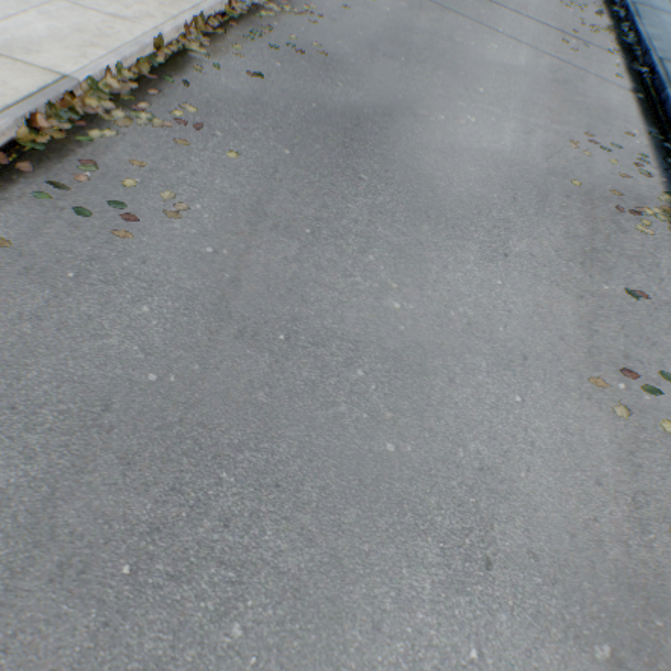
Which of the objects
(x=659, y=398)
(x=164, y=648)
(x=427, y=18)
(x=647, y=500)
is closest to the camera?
(x=164, y=648)

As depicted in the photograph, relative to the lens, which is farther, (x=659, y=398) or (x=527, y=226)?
(x=527, y=226)

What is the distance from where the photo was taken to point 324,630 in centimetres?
243

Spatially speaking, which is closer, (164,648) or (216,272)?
(164,648)

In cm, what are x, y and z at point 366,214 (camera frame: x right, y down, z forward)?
(33, -122, 515)

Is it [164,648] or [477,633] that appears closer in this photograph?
[164,648]

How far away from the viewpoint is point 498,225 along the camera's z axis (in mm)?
5469

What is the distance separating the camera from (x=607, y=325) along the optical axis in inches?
181

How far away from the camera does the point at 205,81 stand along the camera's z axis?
657 centimetres

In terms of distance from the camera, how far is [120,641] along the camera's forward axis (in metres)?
2.26

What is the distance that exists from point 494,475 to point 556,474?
0.49 metres

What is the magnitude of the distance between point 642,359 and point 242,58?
6.46 m

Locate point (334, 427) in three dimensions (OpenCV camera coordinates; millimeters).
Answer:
(-4, 648, 3314)

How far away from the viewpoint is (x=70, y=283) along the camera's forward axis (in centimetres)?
382

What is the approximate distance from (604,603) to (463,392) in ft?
5.38

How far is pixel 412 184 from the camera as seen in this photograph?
574 centimetres

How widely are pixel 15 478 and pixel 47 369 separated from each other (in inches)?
31.3

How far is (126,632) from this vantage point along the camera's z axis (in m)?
2.29

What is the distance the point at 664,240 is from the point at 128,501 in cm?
638

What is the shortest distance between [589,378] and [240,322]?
9.66 ft

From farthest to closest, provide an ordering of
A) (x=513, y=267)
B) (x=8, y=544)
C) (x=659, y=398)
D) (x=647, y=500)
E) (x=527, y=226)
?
(x=527, y=226) > (x=513, y=267) > (x=659, y=398) > (x=647, y=500) > (x=8, y=544)

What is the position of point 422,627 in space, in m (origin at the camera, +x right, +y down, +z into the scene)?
(0.48, 1.61, 2.52)

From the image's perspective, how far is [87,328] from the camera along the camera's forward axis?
3.54 m
